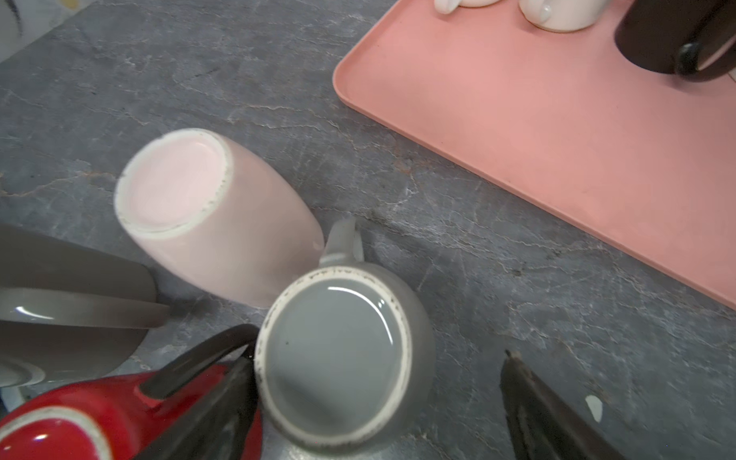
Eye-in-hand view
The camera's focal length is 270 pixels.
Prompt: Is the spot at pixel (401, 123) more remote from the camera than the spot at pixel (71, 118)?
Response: no

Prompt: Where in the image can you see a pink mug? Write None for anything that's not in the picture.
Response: (217, 224)

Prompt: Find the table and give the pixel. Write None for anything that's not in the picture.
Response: (483, 283)

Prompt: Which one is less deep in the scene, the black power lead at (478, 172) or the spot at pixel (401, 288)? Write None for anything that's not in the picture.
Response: None

